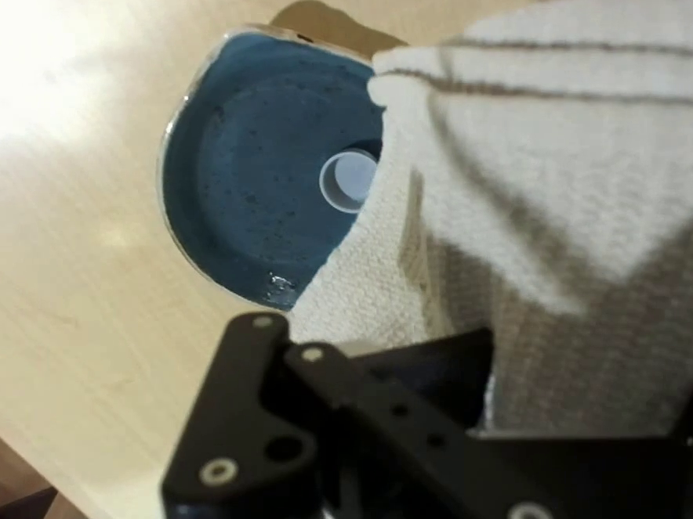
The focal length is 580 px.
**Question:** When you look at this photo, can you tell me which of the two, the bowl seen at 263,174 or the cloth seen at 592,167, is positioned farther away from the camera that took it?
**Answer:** bowl

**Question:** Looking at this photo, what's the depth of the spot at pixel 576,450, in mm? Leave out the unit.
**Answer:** 93

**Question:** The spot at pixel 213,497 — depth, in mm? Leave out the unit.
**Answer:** 79

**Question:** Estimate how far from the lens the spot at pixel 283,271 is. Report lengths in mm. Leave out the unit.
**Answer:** 429

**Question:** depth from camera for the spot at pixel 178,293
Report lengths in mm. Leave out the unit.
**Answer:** 444

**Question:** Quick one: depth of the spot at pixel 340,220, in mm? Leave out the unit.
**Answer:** 415

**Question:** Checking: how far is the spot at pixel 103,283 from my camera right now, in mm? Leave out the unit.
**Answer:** 436

